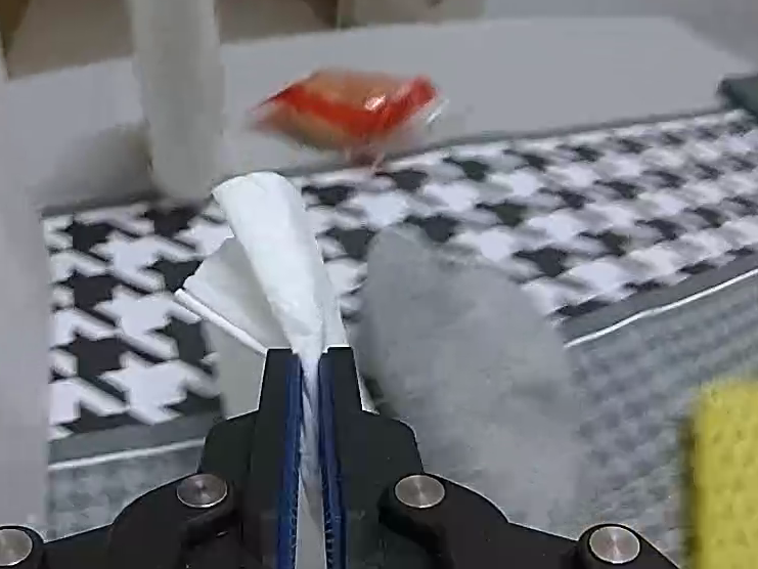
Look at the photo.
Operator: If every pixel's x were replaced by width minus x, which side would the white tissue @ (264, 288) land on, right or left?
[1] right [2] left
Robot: [1]
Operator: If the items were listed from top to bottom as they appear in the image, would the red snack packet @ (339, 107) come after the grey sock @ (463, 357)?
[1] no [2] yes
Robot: [1]
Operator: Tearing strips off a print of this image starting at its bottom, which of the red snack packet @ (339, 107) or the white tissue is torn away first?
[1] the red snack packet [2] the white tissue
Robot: [2]
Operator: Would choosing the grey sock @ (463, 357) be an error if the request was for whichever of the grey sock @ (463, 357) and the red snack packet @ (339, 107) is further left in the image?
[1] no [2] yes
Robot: [2]
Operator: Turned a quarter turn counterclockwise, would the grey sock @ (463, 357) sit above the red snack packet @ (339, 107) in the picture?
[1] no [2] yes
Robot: [2]
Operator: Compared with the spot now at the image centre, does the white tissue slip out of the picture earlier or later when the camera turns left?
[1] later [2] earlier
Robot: [1]
